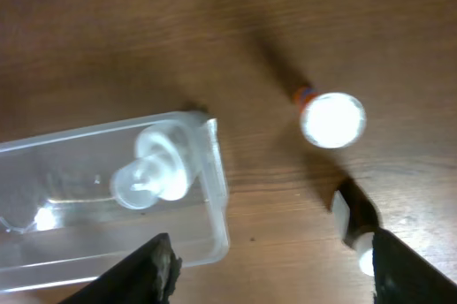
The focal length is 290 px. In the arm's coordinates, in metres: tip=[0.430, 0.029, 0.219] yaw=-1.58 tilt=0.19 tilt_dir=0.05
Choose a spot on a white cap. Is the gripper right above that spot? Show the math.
White cap: pixel (332, 117)
Where the gripper would land: (264, 127)
Gap right in the picture ≈ 0.042 m
Gap up in the picture ≈ 0.032 m
Picture right, in the arm's axes = (cos(yaw), sin(yaw)) = (cos(-1.58), sin(-1.58)) = (-0.009, -1.000)
Picture up, in the arm's axes = (-sin(yaw), cos(yaw)) = (1.000, -0.009)
Move = gap right × picture right + gap up × picture up = 0.042 × (-0.009, -1.000) + 0.032 × (1.000, -0.009) = (0.032, -0.042) m
New position = tip + move = (0.430, 0.029) + (0.032, -0.042) = (0.462, -0.013) m
Distance to move = √(0.032² + (-0.042)²) = 0.053 m
Lined up (within 0.02 m)? 0.053 ≥ 0.02, so no
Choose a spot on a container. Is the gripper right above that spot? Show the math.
Container: pixel (60, 232)
Where the gripper would land: (264, 127)
Gap right in the picture ≈ -0.256 m
Gap up in the picture ≈ -0.136 m
Picture right, in the arm's axes = (cos(yaw), sin(yaw)) = (cos(-1.58), sin(-1.58)) = (-0.009, -1.000)
Picture up, in the arm's axes = (-sin(yaw), cos(yaw)) = (1.000, -0.009)
Move = gap right × picture right + gap up × picture up = -0.256 × (-0.009, -1.000) + (-0.136) × (1.000, -0.009) = (-0.134, 0.257) m
New position = tip + move = (0.430, 0.029) + (-0.134, 0.257) = (0.296, 0.286) m
Distance to move = √((-0.134)² + 0.257²) = 0.290 m
Lined up (within 0.02 m)? 0.290 ≥ 0.02, so no
